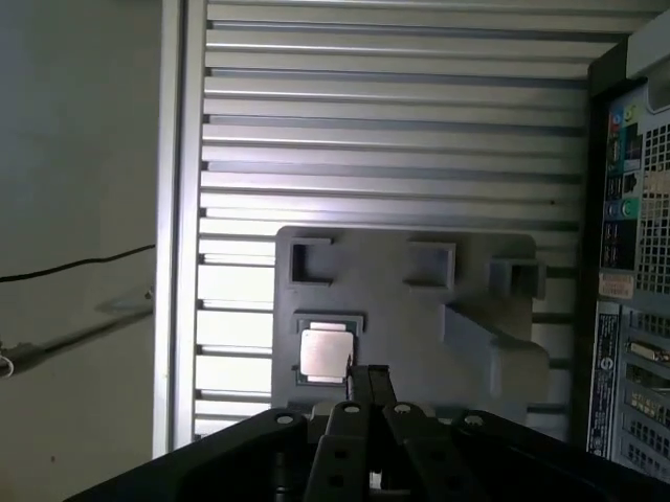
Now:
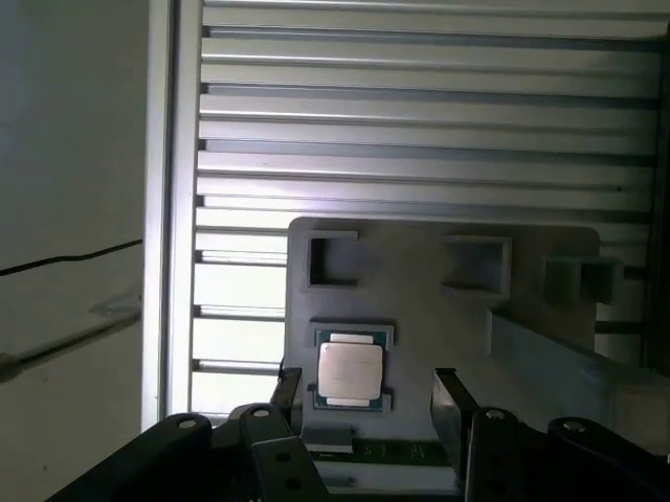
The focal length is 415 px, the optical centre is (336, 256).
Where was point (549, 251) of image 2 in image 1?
[493, 254]
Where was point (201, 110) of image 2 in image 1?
[204, 137]
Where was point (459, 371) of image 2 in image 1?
[418, 355]
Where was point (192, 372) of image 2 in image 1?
[196, 356]
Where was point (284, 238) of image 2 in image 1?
[273, 244]
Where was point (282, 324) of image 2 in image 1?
[271, 315]
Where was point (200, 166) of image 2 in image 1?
[203, 184]
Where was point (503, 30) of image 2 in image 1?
[455, 71]
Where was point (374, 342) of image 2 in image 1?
[346, 329]
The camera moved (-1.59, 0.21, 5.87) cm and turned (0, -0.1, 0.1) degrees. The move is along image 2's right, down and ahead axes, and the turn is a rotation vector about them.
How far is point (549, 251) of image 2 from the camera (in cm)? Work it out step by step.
In image 1: (493, 254)
Lens distortion: small
Corrected for the turn = (493, 254) rotated by (0, 0.1, -0.1) degrees = (494, 254)
Disparity in x = 494 - 549 = -55 px
Pixels from centre = 494 - 336 = 158 px
Depth = (focal length * move right - pixels from centre * move ahead) / disparity = (415 * (-1.59) - 158 * 5.87) / (-55) = (-659.85 - 927.46) / (-55) = -1587.31 / (-55) = 28.9 cm
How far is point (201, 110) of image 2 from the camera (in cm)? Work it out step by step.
In image 1: (204, 137)
Lens distortion: small
Corrected for the turn = (204, 137) rotated by (0, 0.1, -0.1) degrees = (205, 137)
Disparity in y = 137 - 110 = 27 px
Pixels from centre = 137 - 256 = -119 px
Depth = (focal length * move down - pixels from centre * move ahead) / disparity = (415 * 0.21 - (-119) * 5.87) / 27 = (87.15 - (-698.53)) / 27 = 785.68 / 27 = 29.1 cm
